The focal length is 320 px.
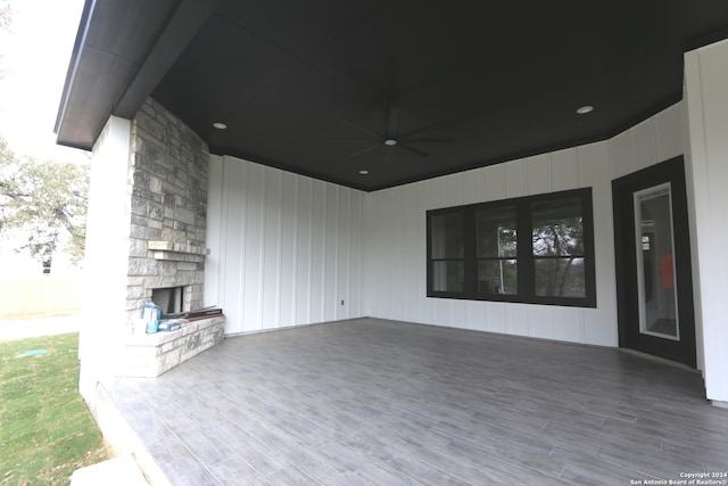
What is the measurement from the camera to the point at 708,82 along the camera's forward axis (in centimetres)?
266

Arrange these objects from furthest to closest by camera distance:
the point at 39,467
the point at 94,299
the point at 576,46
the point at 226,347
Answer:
the point at 226,347
the point at 94,299
the point at 576,46
the point at 39,467

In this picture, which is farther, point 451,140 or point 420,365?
point 451,140

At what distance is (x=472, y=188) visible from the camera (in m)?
6.02

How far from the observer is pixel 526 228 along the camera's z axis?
5.38m

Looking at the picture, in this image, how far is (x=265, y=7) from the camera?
235 centimetres

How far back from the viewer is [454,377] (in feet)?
10.7

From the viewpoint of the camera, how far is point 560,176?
5.08 metres

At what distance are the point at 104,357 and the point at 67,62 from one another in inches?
105

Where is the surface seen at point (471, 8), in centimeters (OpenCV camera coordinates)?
(78, -171, 236)

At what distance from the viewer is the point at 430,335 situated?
5.48 metres

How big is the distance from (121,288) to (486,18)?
13.3 feet

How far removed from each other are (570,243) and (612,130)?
5.45 ft

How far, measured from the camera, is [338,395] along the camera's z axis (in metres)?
2.75

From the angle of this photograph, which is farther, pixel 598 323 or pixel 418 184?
pixel 418 184

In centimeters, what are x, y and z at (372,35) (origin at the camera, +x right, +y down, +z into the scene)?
(7, -170, 266)

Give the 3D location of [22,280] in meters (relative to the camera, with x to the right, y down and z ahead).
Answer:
(-8.03, 0.88, 7.61)

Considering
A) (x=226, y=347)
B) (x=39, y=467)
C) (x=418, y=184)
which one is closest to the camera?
(x=39, y=467)

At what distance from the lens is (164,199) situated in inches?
150

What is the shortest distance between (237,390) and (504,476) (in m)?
2.16

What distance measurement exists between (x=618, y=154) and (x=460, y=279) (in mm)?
3048

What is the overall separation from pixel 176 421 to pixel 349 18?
3166mm

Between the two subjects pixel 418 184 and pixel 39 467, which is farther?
pixel 418 184
